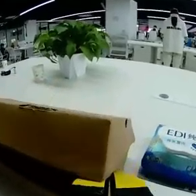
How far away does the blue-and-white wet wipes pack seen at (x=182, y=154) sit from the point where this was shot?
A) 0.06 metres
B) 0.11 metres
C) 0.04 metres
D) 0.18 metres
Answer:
D) 0.18 metres
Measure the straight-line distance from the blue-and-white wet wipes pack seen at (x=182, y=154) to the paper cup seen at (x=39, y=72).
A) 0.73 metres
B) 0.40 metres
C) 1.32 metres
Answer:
A) 0.73 metres
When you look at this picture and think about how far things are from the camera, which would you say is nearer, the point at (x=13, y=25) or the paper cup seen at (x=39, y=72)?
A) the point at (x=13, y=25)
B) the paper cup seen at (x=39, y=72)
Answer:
B) the paper cup seen at (x=39, y=72)
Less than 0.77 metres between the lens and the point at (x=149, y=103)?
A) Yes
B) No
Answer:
A) Yes
